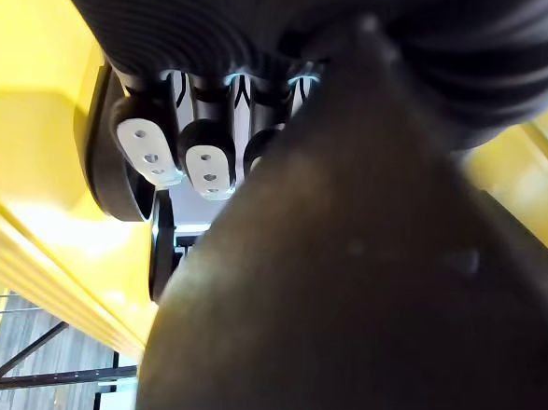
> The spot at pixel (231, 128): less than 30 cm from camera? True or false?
True
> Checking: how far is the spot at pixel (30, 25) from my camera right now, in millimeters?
The depth is 178 mm.
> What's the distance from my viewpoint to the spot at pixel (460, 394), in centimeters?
Maybe 4 cm.
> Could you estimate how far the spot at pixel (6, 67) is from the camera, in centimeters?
The spot at pixel (6, 67) sits about 16 cm away.
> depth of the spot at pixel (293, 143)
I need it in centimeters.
Roughly 6 cm.
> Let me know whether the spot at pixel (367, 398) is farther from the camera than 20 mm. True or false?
True
